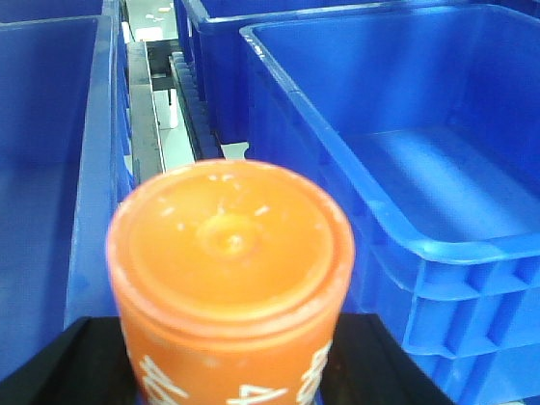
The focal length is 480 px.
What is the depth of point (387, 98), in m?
0.612
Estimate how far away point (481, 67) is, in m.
0.579
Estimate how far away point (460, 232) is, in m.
0.479
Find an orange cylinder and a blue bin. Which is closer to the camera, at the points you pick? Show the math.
Orange cylinder: at (229, 253), depth ≈ 8.6 cm
Blue bin: at (410, 116), depth ≈ 62.9 cm
Depths: 8.6 < 62.9
Closer to the camera: orange cylinder
